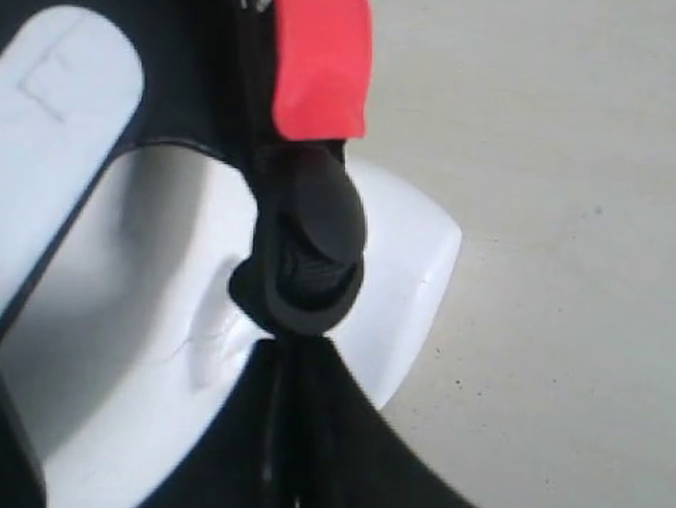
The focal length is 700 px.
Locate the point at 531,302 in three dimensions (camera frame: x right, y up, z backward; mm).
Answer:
(107, -26, -402)

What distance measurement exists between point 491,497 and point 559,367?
0.081 meters

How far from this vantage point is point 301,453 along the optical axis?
10.0 cm

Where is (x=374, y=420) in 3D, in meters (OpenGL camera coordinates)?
(0.005, -0.021, -0.092)

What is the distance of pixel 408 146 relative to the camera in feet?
1.417

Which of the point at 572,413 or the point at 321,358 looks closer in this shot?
the point at 321,358

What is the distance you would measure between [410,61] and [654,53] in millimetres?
135

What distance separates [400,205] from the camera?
39.2 centimetres

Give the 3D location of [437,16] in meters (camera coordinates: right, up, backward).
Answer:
(0.062, 0.148, -0.431)

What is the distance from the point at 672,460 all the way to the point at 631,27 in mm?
230

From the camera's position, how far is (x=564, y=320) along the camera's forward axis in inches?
15.57

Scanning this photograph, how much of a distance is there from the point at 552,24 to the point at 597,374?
198 millimetres

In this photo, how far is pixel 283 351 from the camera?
0.111 metres

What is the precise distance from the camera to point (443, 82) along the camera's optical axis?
42.7 centimetres

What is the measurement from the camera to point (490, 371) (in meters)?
0.407

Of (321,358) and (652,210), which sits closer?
(321,358)

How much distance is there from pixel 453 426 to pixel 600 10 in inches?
9.84

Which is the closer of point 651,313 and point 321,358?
point 321,358

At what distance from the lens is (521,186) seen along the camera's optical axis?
1.337 ft

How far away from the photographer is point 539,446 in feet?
1.299
